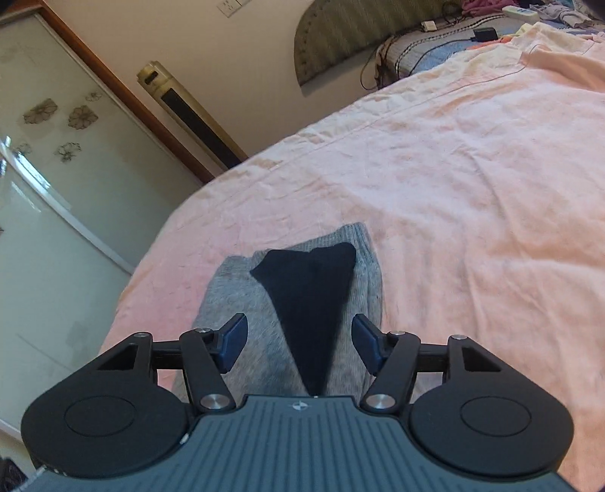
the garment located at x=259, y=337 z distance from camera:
206 millimeters.
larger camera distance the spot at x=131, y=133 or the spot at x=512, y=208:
The spot at x=131, y=133.
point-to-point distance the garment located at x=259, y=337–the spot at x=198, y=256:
315 millimeters.
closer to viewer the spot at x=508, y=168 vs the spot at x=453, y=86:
The spot at x=508, y=168.
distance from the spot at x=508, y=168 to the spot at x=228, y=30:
1258 millimeters.
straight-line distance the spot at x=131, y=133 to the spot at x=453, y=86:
1418 millimeters.
